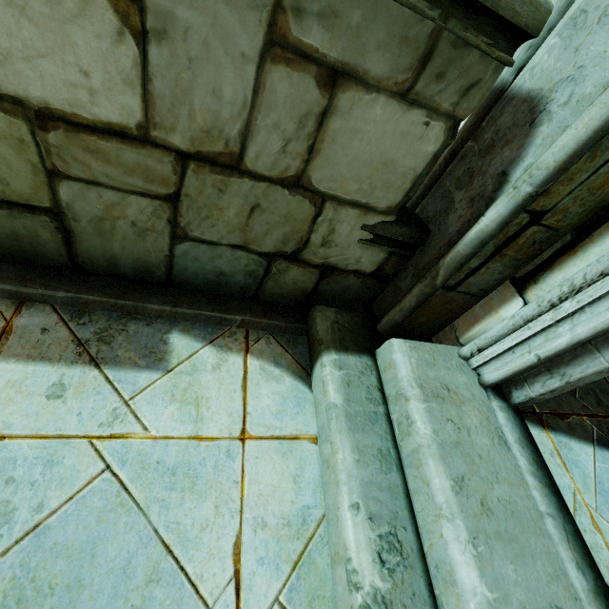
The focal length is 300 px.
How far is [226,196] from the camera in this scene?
1.26 meters

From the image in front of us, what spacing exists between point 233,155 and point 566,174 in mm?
1176

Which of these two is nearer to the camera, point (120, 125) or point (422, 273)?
point (120, 125)

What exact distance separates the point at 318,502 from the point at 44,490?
1.04 metres

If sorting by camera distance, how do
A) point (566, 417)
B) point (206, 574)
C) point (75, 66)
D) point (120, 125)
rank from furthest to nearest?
1. point (566, 417)
2. point (206, 574)
3. point (120, 125)
4. point (75, 66)

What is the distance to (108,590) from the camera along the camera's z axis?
3.23 feet

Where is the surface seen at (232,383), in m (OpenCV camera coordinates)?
(-0.36, 0.40, 1.54)

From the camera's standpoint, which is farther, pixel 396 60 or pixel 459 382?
pixel 459 382

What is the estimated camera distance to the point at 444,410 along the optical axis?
135 centimetres

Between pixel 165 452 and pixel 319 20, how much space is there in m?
1.59

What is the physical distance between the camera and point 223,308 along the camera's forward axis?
1.72m

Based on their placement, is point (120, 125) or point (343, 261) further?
point (343, 261)

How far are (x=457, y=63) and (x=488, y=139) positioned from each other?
45cm

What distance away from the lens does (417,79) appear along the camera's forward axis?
981mm

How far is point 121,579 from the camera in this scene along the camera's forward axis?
1008 mm

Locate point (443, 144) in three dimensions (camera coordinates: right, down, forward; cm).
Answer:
(54, -62, 118)

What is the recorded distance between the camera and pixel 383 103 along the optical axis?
1.04 meters

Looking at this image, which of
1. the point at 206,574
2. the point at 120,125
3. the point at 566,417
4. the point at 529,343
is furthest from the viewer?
the point at 566,417

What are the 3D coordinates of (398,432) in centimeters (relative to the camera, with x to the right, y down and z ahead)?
(42, 58, 137)

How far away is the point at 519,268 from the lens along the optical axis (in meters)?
1.44

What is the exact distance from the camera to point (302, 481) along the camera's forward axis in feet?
4.54

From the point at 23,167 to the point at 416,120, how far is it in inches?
56.3

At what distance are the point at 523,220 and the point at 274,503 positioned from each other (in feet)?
5.07
